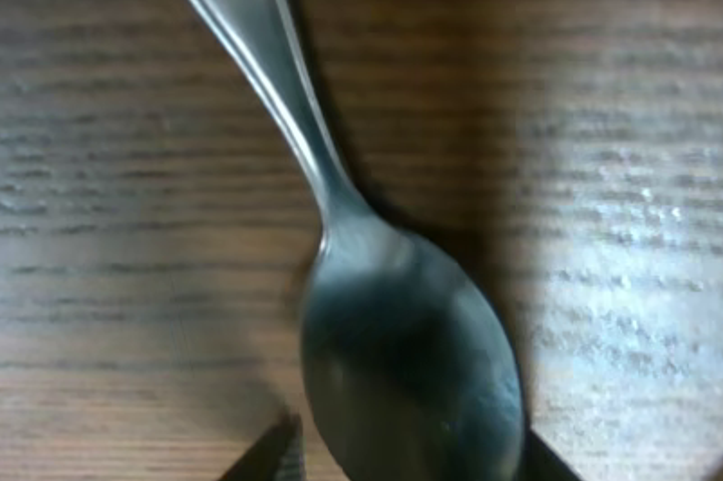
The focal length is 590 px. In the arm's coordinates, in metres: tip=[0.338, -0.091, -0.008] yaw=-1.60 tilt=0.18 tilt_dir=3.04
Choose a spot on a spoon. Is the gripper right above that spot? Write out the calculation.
Spoon: pixel (406, 352)
Where the gripper would land: (393, 453)
Gap right in the image ~ 0.001 m
Gap up in the image ~ 0.029 m
Image right, in the arm's axes = (cos(yaw), sin(yaw)) = (cos(-1.60), sin(-1.60)) = (-0.029, -1.000)
Image up, in the arm's axes = (-sin(yaw), cos(yaw)) = (1.000, -0.029)
Move = gap right * image right + gap up * image up = 0.001 * (-0.029, -1.000) + 0.029 * (1.000, -0.029) = (0.029, -0.002) m
Goal = tip + move = (0.338, -0.091) + (0.029, -0.002) = (0.367, -0.093) m
Distance to move = sqrt(0.029**2 + (-0.002)**2) = 0.029 m
Lined up (within 0.02 m)? 0.029 >= 0.02, so no
